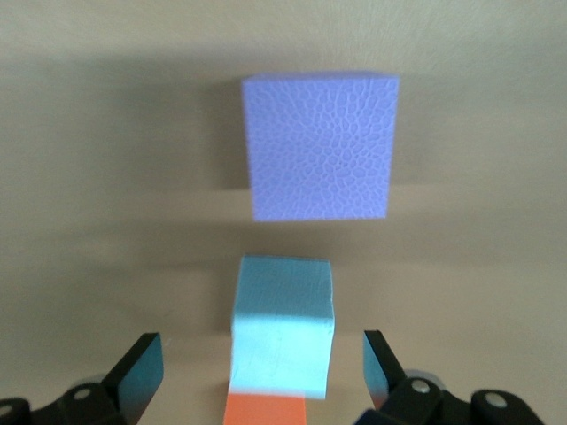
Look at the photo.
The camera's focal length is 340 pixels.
Please verify whether the lens is less than 100mm from the spot at column 506, row 297.
1. Yes 2. No
2.
camera to the spot at column 401, row 50 longer than camera to the spot at column 185, row 197?
1. Yes 2. No
2.
Say the depth of the spot at column 513, row 65.
1. 125mm 2. 185mm 3. 57mm 4. 85mm
2.
For the spot at column 243, row 184 and the spot at column 371, row 31, whose distance to the camera is larger?
1. the spot at column 371, row 31 2. the spot at column 243, row 184
2.
Guess how far the spot at column 49, row 61 is from the lens.
1. 41mm 2. 87mm 3. 186mm 4. 19mm
3.
Report the point-to-point distance between the spot at column 371, row 31 and the spot at column 185, row 197.
1. 145mm 2. 291mm 3. 206mm 4. 102mm
1.
How far would I have to move to get from the spot at column 243, row 184 to the spot at column 513, row 65 in a straight line?
1. 90mm 2. 48mm 3. 309mm 4. 167mm
4.
